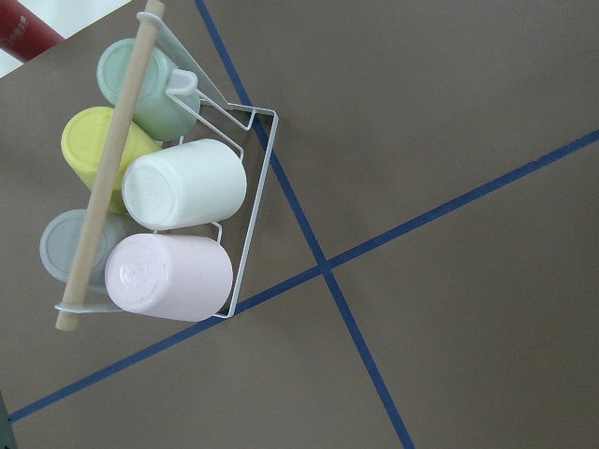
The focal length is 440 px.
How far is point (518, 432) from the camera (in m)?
0.40
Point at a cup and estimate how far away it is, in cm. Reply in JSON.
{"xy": [163, 276], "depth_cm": 30.7}
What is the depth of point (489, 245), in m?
0.43
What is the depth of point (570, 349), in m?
0.40
